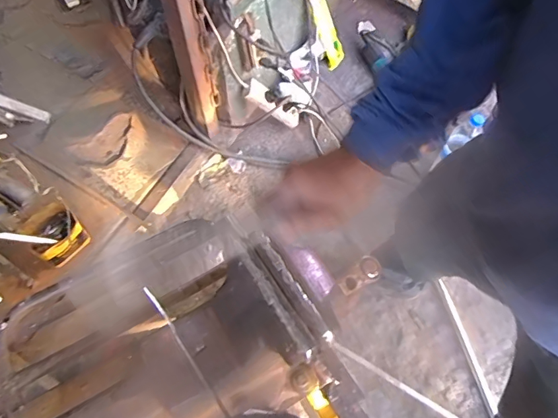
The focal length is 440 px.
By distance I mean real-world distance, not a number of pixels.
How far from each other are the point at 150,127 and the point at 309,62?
559 millimetres

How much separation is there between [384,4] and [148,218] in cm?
116.4

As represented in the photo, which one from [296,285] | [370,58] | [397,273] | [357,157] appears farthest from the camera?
[370,58]

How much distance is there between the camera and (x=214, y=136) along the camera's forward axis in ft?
4.22

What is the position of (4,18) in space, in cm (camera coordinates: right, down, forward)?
(-95.0, -65.9, 153.3)

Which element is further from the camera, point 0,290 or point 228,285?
point 0,290

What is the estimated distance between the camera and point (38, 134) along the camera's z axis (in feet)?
4.09

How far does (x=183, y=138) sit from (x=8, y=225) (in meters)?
0.50

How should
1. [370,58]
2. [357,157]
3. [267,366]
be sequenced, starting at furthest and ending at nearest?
1. [370,58]
2. [267,366]
3. [357,157]

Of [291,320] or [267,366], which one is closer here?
[291,320]

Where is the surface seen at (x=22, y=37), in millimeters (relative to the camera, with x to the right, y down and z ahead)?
(-851, -569, 1473)

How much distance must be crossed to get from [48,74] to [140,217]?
0.60 m

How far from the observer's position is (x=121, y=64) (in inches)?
56.10

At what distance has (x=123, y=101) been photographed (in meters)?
1.36

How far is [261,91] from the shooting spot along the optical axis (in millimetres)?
1253

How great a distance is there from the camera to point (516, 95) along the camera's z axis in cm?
30.5

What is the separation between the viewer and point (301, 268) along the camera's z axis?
1.578ft

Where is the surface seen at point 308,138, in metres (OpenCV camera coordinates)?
(0.091, -0.218, 1.363)

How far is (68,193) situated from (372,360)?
2.918 feet

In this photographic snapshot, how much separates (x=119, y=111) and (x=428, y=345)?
1.09 metres

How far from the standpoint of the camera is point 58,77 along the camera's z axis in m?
1.39

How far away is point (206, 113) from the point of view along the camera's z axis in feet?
3.91

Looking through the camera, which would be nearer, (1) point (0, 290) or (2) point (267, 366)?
(2) point (267, 366)
